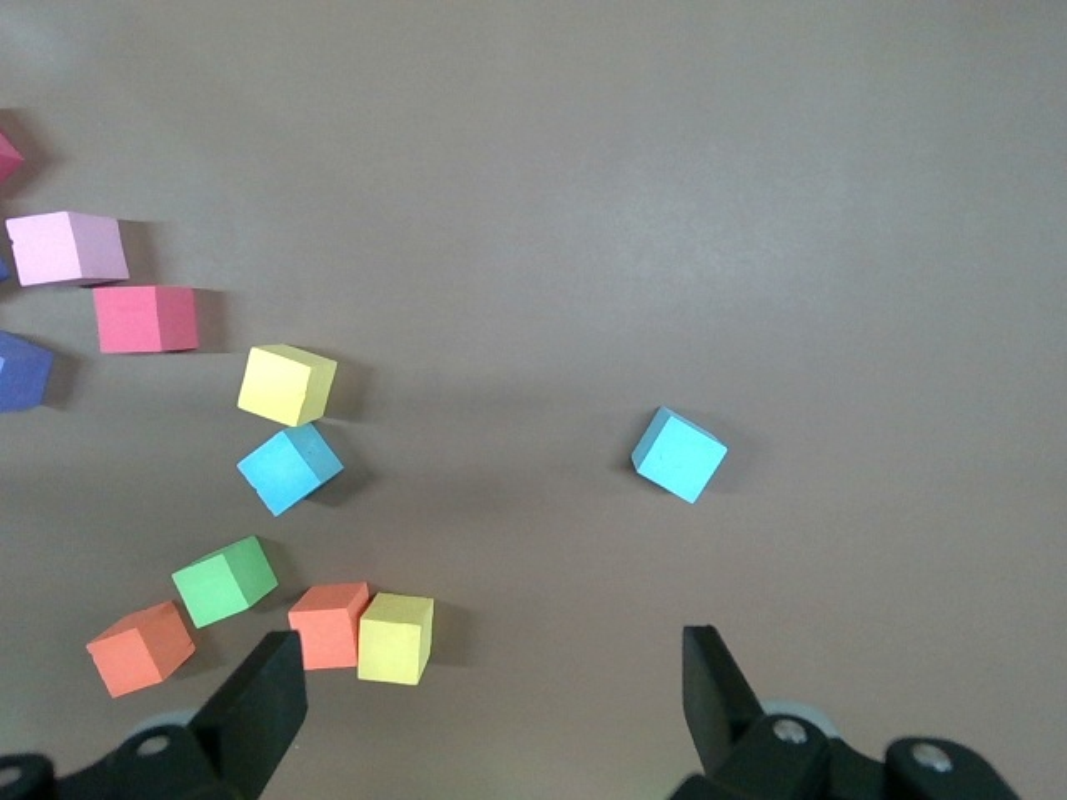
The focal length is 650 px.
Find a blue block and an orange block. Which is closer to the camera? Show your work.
Blue block: pixel (679, 457), depth ≈ 56.5 cm
Orange block: pixel (145, 645), depth ≈ 63.1 cm
Comparison: 56.5 < 63.1
Closer: blue block
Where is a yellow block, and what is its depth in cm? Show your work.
Pixel: (394, 624)
Edge pixels: (390, 682), (399, 596)
Size in pixels = sqrt((399 - 390)^2 + (682 - 596)^2) = 86 px
Physical size ≈ 8.1 cm
Depth = focal length * physical size / size in pixels = 650 * 8.1 / 86 = 61.2 cm
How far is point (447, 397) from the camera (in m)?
0.64
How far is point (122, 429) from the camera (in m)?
0.67
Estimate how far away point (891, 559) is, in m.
0.62
